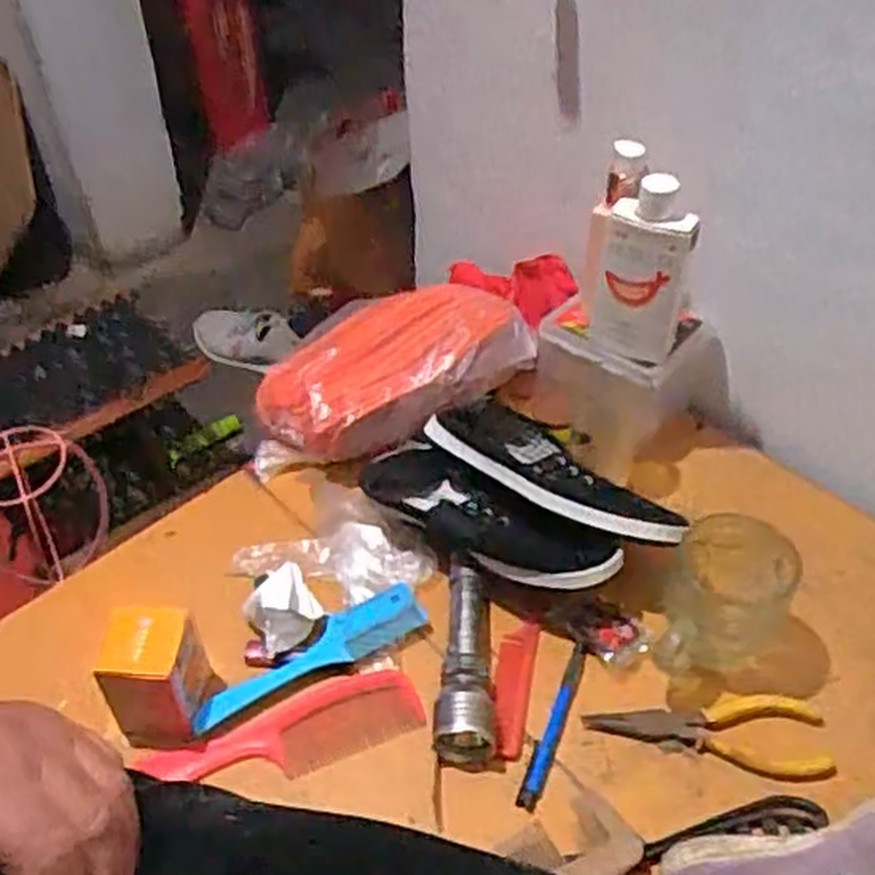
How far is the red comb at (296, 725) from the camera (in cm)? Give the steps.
Edges: (158, 779), (413, 684)
Actual size across the view ≈ 18.5 cm
Apparent size = √((413 - 158)² + (779 - 684)²) = 272 px
Focal length ≈ 920 px
Depth = focal length × actual size / apparent size = 920 × 18.5 / 272 = 62.6 cm
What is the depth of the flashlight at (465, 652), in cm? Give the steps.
Edges: (465, 562), (465, 769)
Actual size across the view ≈ 14.8 cm
Apparent size = 769 - 562 = 207 px
Depth = focal length × actual size / apparent size = 920 × 14.8 / 207 = 65.8 cm
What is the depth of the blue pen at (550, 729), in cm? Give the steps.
Edges: (581, 643), (524, 811)
Actual size across the view ≈ 12.1 cm
Apparent size = √((581 - 524)² + (811 - 643)²) = 177 px
Depth = focal length × actual size / apparent size = 920 × 12.1 / 177 = 62.9 cm
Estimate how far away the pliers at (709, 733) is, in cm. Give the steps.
Edges: (586, 715), (837, 769)
Actual size across the view ≈ 17.1 cm
Apparent size = √((837 - 586)² + (769 - 715)²) = 257 px
Depth = focal length × actual size / apparent size = 920 × 17.1 / 257 = 61.2 cm
